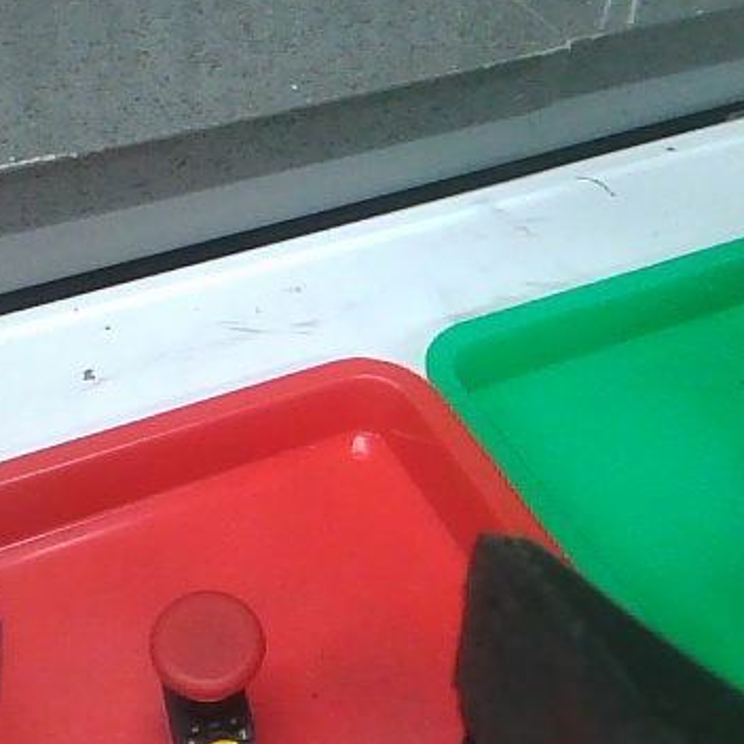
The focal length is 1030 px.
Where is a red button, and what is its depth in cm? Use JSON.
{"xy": [208, 643], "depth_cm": 34.1}
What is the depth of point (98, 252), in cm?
57.4
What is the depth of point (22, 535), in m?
0.457
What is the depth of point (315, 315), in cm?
57.1
